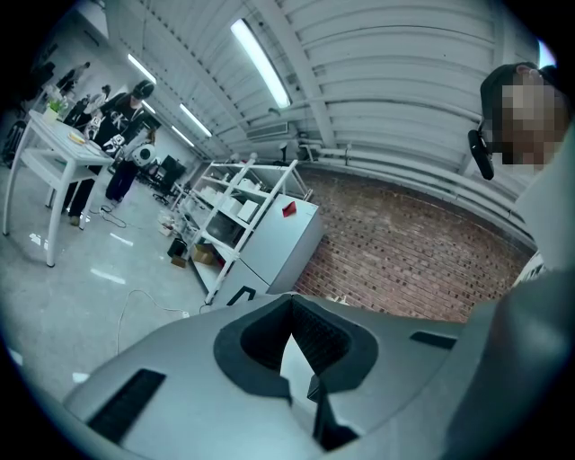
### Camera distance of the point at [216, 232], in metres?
1.91m

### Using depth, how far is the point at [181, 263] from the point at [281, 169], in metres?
1.90m

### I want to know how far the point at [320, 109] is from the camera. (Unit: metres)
1.47m

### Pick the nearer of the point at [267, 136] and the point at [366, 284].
the point at [366, 284]

